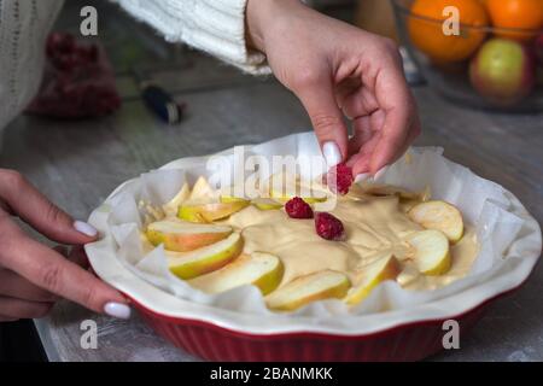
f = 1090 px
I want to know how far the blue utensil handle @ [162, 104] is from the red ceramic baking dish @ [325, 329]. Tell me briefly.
About 53 cm.
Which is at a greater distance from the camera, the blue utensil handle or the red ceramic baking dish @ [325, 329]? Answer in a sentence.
The more distant is the blue utensil handle.
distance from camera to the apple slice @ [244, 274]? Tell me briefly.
About 70 cm.
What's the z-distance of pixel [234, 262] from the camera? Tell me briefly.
Around 71 cm.
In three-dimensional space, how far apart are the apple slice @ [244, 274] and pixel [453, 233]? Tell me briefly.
About 16 cm, straight-line.
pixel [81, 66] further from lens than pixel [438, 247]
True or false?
true
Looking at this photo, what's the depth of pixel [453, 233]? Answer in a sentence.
It's roughly 76 cm from the lens.
